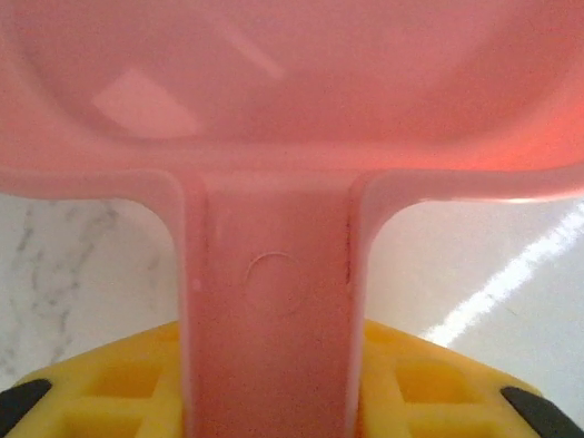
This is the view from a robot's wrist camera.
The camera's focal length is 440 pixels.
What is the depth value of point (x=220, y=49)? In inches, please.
4

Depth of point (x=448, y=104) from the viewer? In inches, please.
4

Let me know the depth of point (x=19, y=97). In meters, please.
0.09

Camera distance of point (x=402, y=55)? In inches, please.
4

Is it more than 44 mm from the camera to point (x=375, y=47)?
yep

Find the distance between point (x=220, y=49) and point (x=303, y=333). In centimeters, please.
6

